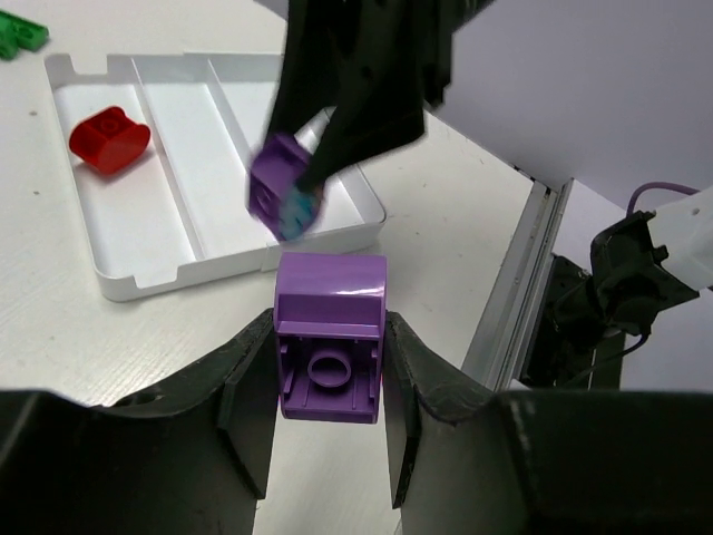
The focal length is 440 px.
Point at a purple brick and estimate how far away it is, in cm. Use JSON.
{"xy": [330, 295], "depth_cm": 13.3}
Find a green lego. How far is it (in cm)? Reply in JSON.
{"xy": [30, 33], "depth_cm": 45.5}
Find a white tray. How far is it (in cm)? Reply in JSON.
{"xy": [169, 225], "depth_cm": 39.9}
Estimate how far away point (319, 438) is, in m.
0.344
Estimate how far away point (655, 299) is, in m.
0.381
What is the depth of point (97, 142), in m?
0.374
